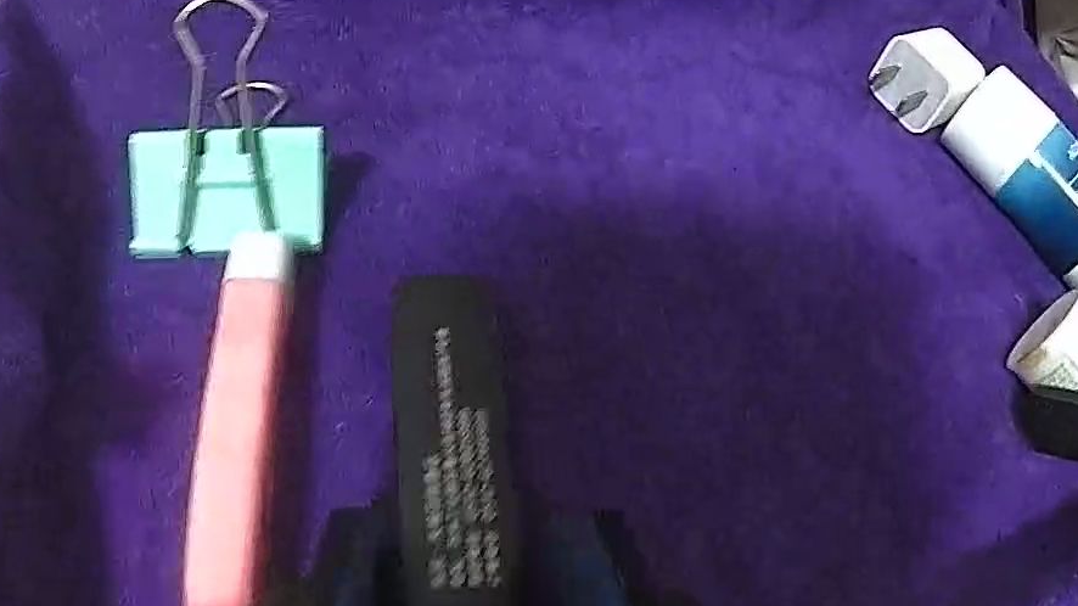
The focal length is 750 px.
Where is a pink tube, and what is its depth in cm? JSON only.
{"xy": [237, 435], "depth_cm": 12.0}
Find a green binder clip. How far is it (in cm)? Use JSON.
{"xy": [225, 209], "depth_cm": 14.8}
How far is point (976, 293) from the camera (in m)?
0.18
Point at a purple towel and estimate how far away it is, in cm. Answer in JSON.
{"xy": [612, 179], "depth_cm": 17.8}
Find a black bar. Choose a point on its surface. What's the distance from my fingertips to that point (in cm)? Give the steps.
Where the fingertips would meet: pixel (476, 535), depth ≈ 13.1 cm
Black bar: pixel (456, 471), depth ≈ 12.6 cm
Ahead = object depth − fingertip depth = 12.6 − 13.1 = -0.5 cm
Right of the fingertips ≈ -0.3 cm
Down from the fingertips ≈ -1.3 cm
Distance = √(ahead² + right² + down²) = √((-0.5)² + (-0.3)² + (-1.3)²) = 1.4 cm
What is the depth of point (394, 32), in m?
0.19
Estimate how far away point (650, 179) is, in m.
0.18
